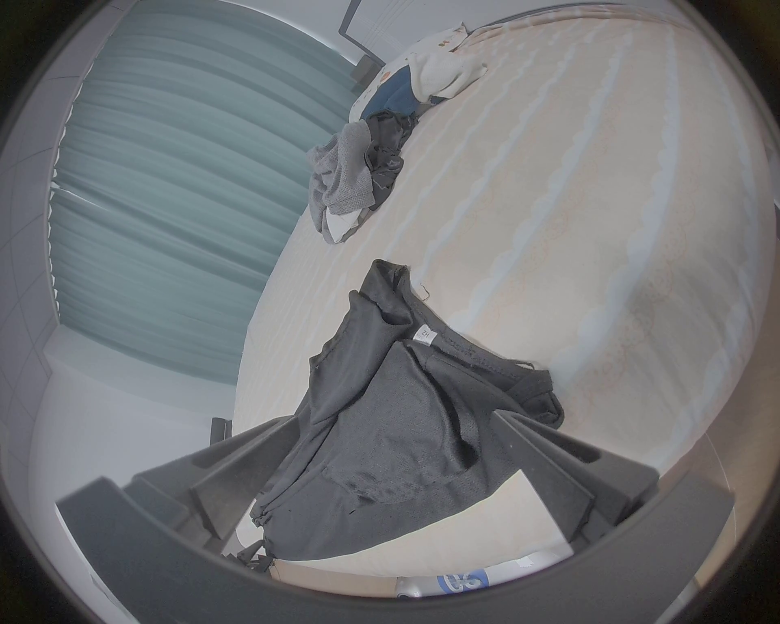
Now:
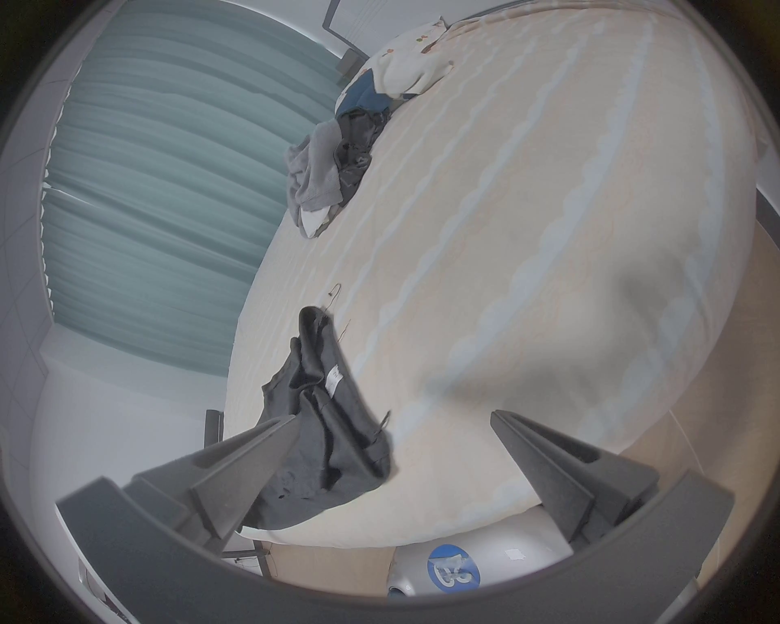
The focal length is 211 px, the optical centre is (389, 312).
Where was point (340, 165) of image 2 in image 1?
[372, 167]
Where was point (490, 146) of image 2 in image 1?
[549, 152]
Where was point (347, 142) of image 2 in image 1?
[377, 144]
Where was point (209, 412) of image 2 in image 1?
[214, 420]
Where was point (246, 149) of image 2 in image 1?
[258, 155]
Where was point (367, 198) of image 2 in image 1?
[406, 200]
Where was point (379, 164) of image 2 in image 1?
[414, 167]
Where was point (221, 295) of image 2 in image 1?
[229, 302]
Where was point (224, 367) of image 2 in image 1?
[233, 375]
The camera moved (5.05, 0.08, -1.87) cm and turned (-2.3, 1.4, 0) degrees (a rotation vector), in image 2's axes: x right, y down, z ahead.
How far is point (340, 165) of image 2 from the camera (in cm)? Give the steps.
Match in image 1: (372, 167)
Lens distortion: too large to triangulate
Depth ≈ 33.1 cm
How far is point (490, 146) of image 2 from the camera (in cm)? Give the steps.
Match in image 1: (549, 152)
Lens distortion: too large to triangulate
Depth ≈ 14.8 cm
